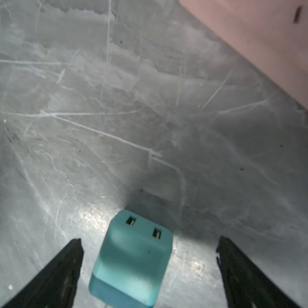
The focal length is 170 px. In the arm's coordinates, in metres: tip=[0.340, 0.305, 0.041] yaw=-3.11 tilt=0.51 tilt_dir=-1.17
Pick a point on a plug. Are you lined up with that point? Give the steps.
Plug: pixel (132, 263)
Spot straight below the gripper: (146, 248)
Offset right in the image ~ -0.006 m
Offset up in the image ~ -0.007 m
Image right, in the arm's axes = (cos(yaw), sin(yaw)) = (cos(-3.11), sin(-3.11)) = (-1.000, -0.032)
Image up, in the arm's axes = (-sin(yaw), cos(yaw)) = (0.032, -1.000)
Move = offset right * image right + offset up * image up = -0.006 * (-1.000, -0.032) + (-0.007) * (0.032, -1.000) = (0.006, 0.007) m
New position = tip + move = (0.340, 0.305) + (0.006, 0.007) = (0.346, 0.312) m
Distance to move = sqrt(0.006**2 + 0.007**2) = 0.009 m
Lined up (within 0.02 m)? 0.009 < 0.02, so yes
